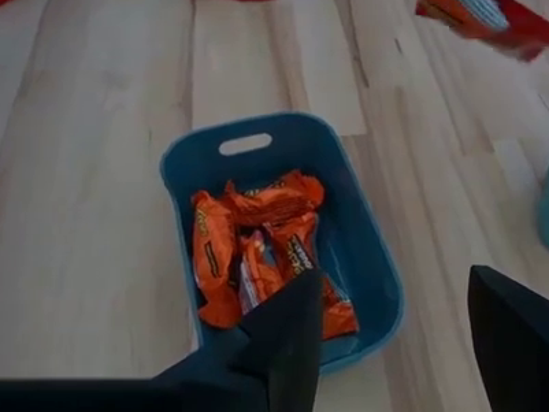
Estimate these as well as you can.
Input: Guess how far pixel (269, 241) is from the lens.
Output: Somewhere near 27.7 centimetres.
Input: For this image, determine the depth of pixel (243, 174).
Output: Close to 30.8 centimetres.
Input: Tell me the distance from the viewpoint to pixel (266, 281).
Output: Depth: 24.7 centimetres.
Input: Calculate the distance from pixel (243, 174) to pixel (221, 60).
Output: Around 14.1 centimetres.
Input: What is the depth value of pixel (171, 271)?
Output: Estimated at 29.3 centimetres.
